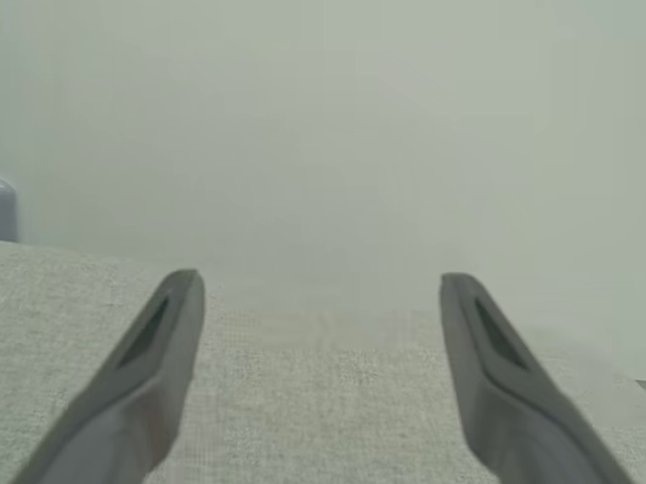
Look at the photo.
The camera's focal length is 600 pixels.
**Depth of point (x=642, y=130) from the viewer?**
In camera coordinates, point (x=642, y=130) has a depth of 608 mm.

**Tell me if point (x=619, y=24) is beyond 800 mm from the camera.**
no

**Depth estimate for point (x=105, y=192), please.**
The camera is separated from point (x=105, y=192) by 586 mm.

**What is the true 3D distance from point (x=483, y=237) to point (x=619, y=24)?**
distance from point (x=483, y=237) to point (x=619, y=24) is roughly 240 mm

**Identify the one closer to the camera: point (x=483, y=237) or point (x=621, y=3).**
Between point (x=483, y=237) and point (x=621, y=3), the lens is nearest to point (x=621, y=3).

**Between point (x=149, y=69) and point (x=534, y=268), which is at greater depth?**
Between point (x=149, y=69) and point (x=534, y=268), the more distant from the lens is point (x=534, y=268).

**So how far is point (x=149, y=69) from point (x=621, y=3)?**
Taking depth into account, point (x=149, y=69) and point (x=621, y=3) are 421 mm apart.

